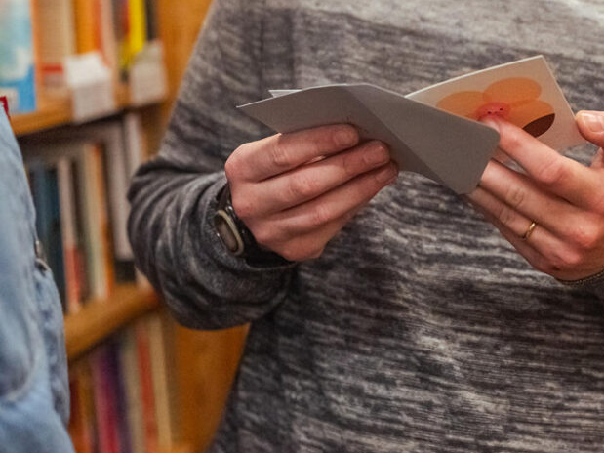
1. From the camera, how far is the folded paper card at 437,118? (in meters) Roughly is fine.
about 1.0 m
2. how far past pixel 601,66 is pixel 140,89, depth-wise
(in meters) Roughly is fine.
about 0.5 m
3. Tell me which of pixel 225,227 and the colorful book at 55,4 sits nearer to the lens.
pixel 225,227
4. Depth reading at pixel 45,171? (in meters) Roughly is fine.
about 1.6 m
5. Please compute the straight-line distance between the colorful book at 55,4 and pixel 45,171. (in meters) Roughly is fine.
about 0.2 m
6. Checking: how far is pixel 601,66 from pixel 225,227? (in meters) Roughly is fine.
about 0.3 m
